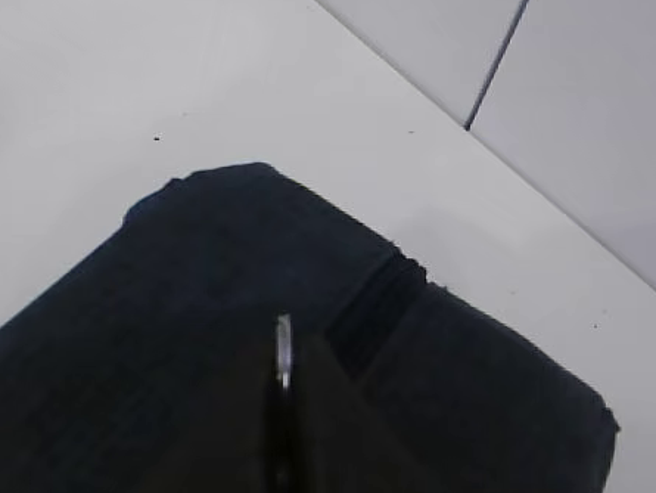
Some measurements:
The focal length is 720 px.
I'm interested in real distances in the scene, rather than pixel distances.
The vector from pixel (x=556, y=24) to pixel (x=291, y=114) has a length of 15.7 cm.
From where the picture was taken, pixel (x=11, y=303) is about 34.3 cm away.
The z-distance from the camera to pixel (x=556, y=24) is 35.8 cm.
